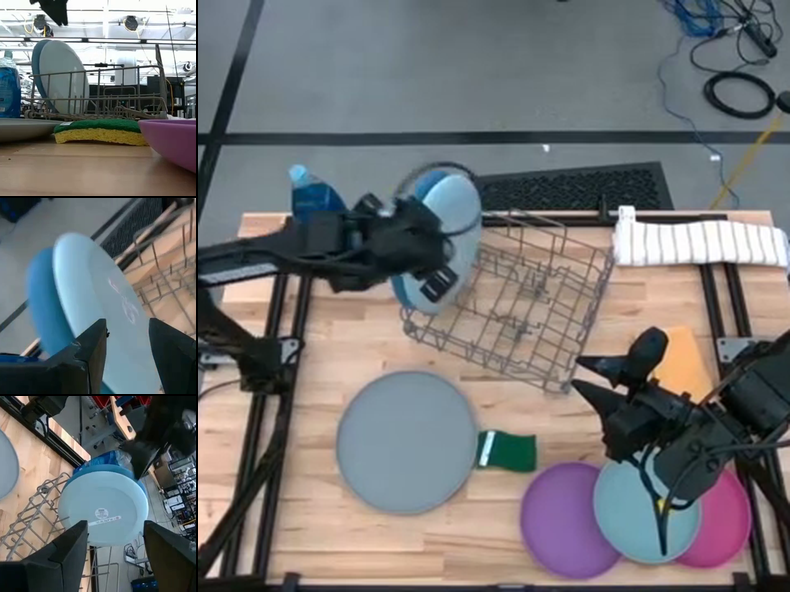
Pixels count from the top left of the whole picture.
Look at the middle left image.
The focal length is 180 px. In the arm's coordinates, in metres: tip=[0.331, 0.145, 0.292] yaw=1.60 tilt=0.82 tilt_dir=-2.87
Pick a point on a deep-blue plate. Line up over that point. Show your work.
Deep-blue plate: at (46, 309)
Where the gripper would land: (154, 364)
Gap right in the image ≈ -0.078 m
Gap up in the image ≈ 0.029 m
Image right, in the arm's axes = (cos(yaw), sin(yaw)) = (cos(1.60), sin(1.60)) = (-0.029, 1.000)
Image up, in the arm's axes = (-sin(yaw), cos(yaw)) = (-1.000, -0.029)
Move = gap right × image right + gap up × image up = -0.078 × (-0.029, 1.000) + 0.029 × (-1.000, -0.029) = (-0.027, -0.079) m
New position = tip + move = (0.331, 0.145) + (-0.027, -0.079) = (0.304, 0.066) m
Distance to move = √((-0.027)² + (-0.079)²) = 0.083 m
Already lined up (within 0.02 m)? 0.083 ≥ 0.02, so no
